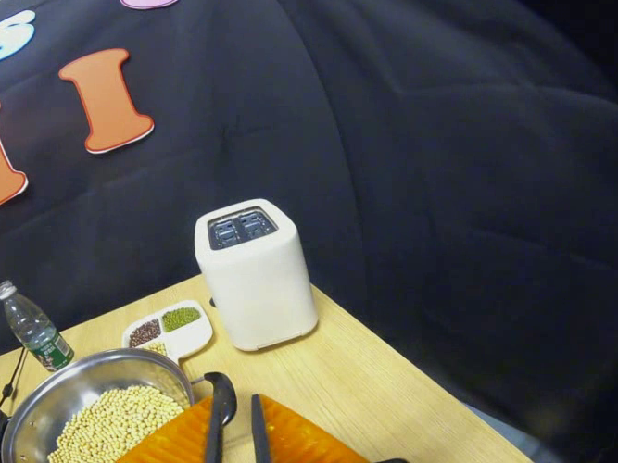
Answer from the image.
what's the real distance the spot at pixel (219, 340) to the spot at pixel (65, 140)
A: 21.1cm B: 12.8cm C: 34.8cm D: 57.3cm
D
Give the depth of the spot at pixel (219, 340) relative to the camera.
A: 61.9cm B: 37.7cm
B
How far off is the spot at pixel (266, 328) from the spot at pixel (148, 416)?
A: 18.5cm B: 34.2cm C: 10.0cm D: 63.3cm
A
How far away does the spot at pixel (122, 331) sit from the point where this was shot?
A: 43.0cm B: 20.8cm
A
